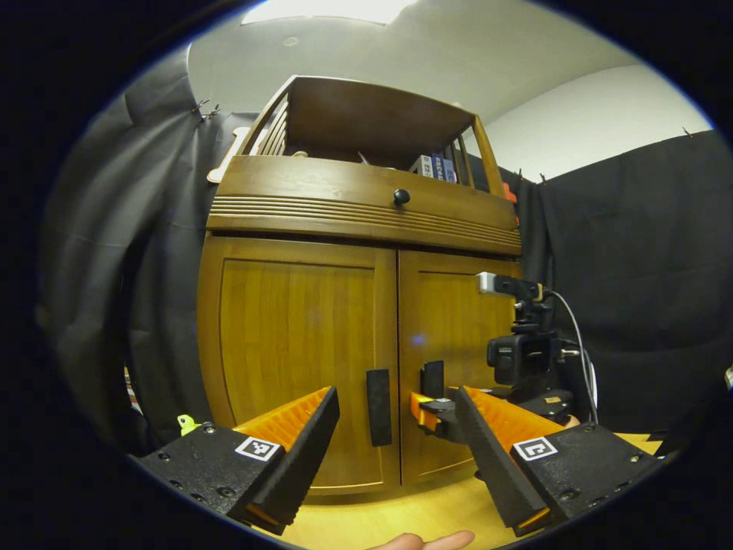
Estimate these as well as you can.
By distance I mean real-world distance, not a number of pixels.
Pixel (439, 456) lies at a distance from pixel (297, 193) of about 51.3cm.
In the real scene, pixel (402, 137) and pixel (586, 210) are separated by 95.3cm, point to point.
The range from the camera to pixel (402, 137) is 73.0cm.
Comparing pixel (420, 216) with pixel (298, 344), the nearer to the camera is pixel (298, 344).
Looking at pixel (439, 456) and pixel (508, 240), the camera sits closer to pixel (439, 456).
Between pixel (297, 193) and pixel (586, 210), the one lying at greater depth is pixel (586, 210).
